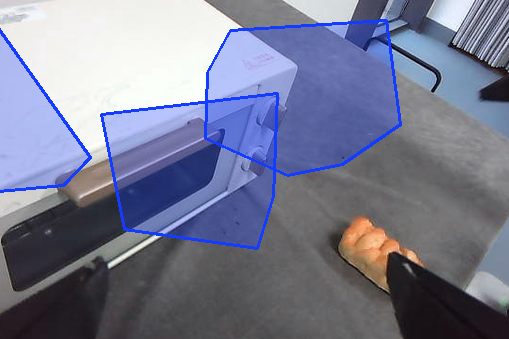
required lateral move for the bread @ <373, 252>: right
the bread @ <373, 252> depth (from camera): 52 centimetres
